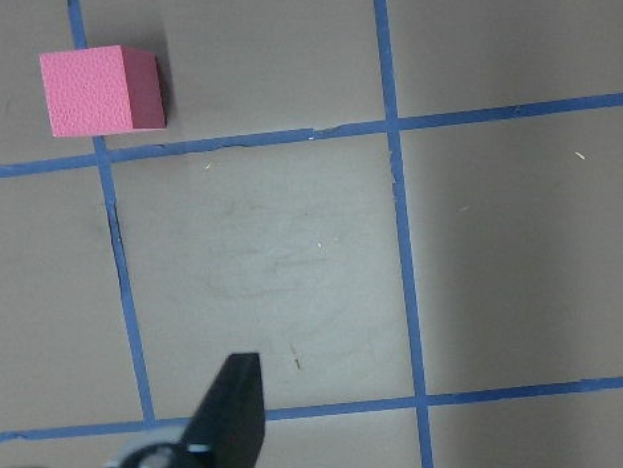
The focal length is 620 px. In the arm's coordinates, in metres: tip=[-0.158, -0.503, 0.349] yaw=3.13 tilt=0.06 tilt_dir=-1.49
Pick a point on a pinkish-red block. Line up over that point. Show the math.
Pinkish-red block: at (102, 90)
Going straight down, the gripper lands at: (430, 195)
Offset right in the image ≈ -0.234 m
Offset up in the image ≈ 0.085 m
Image right, in the arm's axes = (cos(yaw), sin(yaw)) = (cos(3.13), sin(3.13)) = (-1.000, 0.012)
Image up, in the arm's axes = (-sin(yaw), cos(yaw)) = (-0.012, -1.000)
Move = offset right × image right + offset up × image up = -0.234 × (-1.000, 0.012) + 0.085 × (-0.012, -1.000) = (0.233, -0.088) m
Goal = tip + move = (-0.158, -0.503) + (0.233, -0.088) = (0.075, -0.591) m
Distance to move = √(0.233² + (-0.088)²) = 0.249 m
Lined up to begin with (within 0.02 m)? 0.249 ≥ 0.02, so no
